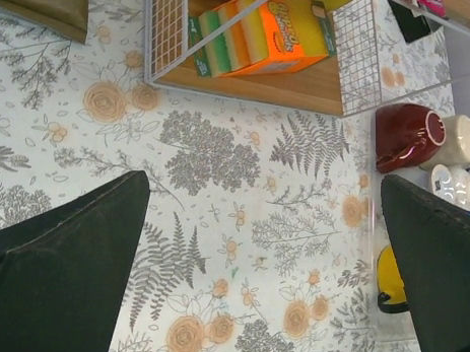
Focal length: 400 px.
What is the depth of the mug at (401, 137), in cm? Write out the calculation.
True size ≈ 10.4 cm
Endpoints: (375, 138), (444, 136)
Apparent size = √((444 − 375)² + (138 − 136)²) = 69 px
Distance from the camera = focal length × true size / apparent size = 400 × 10.4 / 69 = 60.3 cm
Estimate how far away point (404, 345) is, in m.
0.589
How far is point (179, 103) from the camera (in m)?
0.424
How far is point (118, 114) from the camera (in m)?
0.380
